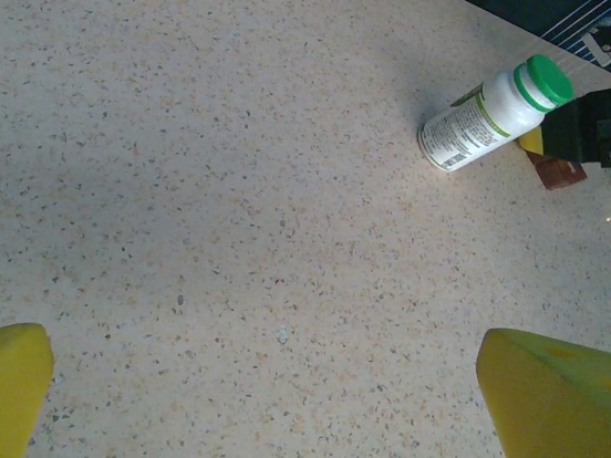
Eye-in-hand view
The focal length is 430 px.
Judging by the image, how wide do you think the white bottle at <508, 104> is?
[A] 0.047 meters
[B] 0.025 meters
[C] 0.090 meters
A
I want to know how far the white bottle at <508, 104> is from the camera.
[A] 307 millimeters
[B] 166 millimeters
A
